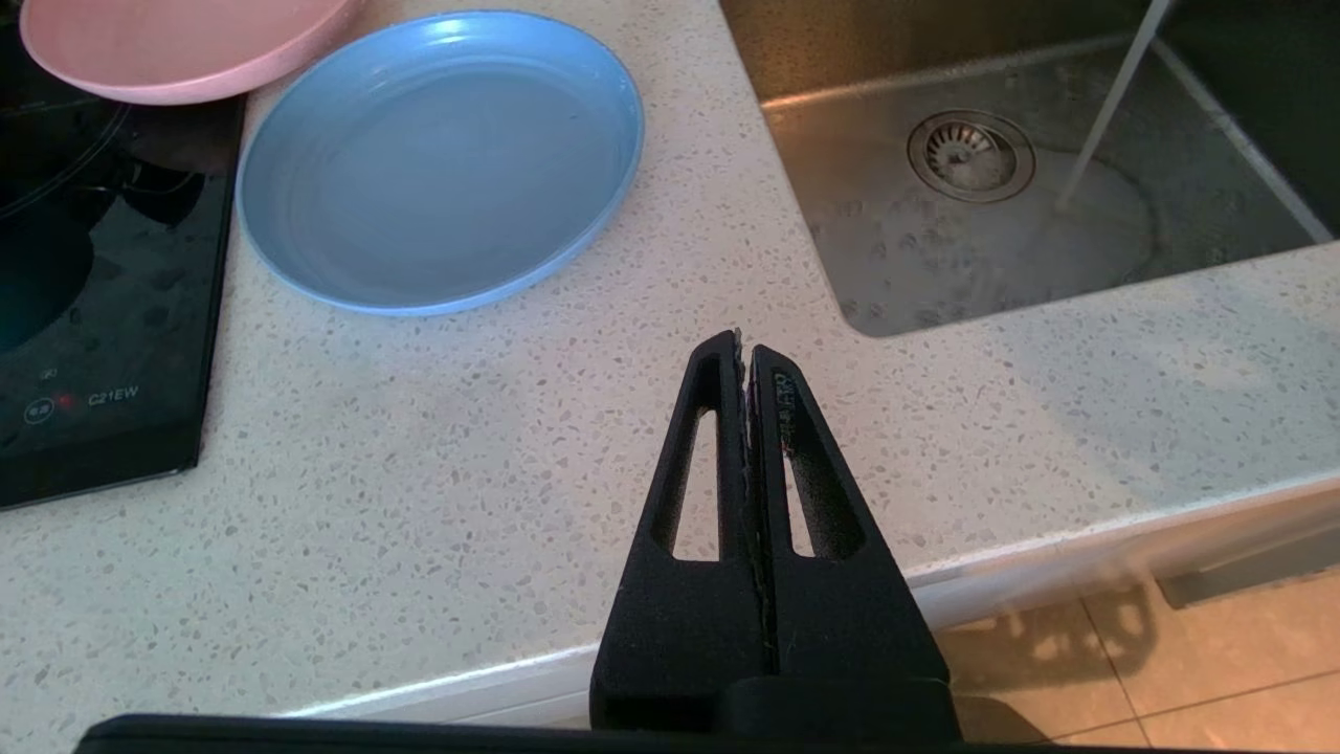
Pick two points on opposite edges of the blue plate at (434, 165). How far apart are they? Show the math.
True size ≈ 20.7 cm
Endpoints: (240, 220), (641, 108)
Size in the image = √((641 - 240)² + (220 - 108)²) = 416 px
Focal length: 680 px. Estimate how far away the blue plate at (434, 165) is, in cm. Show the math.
Depth = focal length × true size / size in the image = 680 × 20.7 / 416 = 33.8 cm
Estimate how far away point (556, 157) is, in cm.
36.5
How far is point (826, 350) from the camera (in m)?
0.298
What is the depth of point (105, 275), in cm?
33.8
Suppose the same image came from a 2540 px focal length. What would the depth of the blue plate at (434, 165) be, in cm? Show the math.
Depth = focal length × true size / size in the image = 2540 × 20.7 / 416 = 126.4 cm
